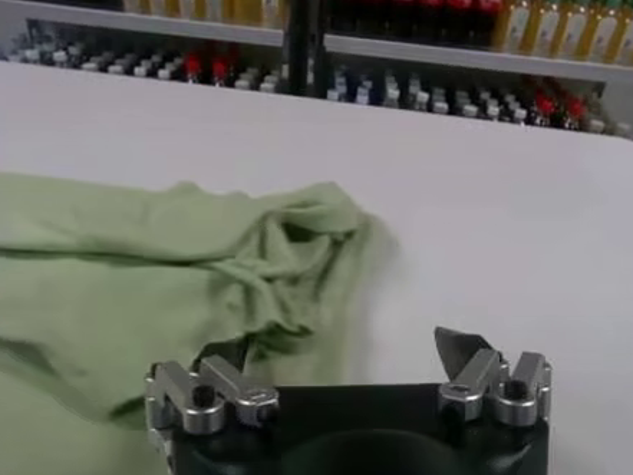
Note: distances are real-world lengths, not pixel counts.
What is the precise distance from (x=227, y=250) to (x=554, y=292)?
22.7 cm

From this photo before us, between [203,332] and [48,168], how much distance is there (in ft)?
0.80

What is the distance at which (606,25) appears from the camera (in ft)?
3.75

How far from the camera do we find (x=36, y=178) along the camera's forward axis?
0.39m

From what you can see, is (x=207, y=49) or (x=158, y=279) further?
(x=207, y=49)

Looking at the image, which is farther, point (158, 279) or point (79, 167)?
point (79, 167)

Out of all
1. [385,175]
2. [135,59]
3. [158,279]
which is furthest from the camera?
[135,59]

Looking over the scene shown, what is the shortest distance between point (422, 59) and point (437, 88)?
0.21 meters

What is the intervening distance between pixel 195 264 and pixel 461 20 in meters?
1.14

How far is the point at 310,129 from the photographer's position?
0.51 m

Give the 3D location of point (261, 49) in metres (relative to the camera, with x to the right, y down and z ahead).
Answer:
(-0.165, -0.570, 1.447)

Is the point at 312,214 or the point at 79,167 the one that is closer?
the point at 312,214

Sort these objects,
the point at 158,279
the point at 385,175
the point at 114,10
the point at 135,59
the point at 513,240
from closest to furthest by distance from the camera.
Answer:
1. the point at 158,279
2. the point at 513,240
3. the point at 385,175
4. the point at 114,10
5. the point at 135,59

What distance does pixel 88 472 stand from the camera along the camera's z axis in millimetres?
206

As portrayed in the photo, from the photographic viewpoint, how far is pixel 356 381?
0.26m

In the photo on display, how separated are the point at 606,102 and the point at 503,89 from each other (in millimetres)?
376

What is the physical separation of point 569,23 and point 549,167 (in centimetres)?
89.7

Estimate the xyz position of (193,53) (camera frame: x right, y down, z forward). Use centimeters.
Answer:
(-35.4, -52.6, 137.0)

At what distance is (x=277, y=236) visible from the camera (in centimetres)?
32.6

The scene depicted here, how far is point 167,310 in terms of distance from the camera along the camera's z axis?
0.28 meters

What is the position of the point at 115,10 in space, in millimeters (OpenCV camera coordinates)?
(-518, -584, 1233)

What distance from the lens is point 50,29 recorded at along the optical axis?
154.3 centimetres

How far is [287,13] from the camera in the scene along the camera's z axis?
3.709 feet
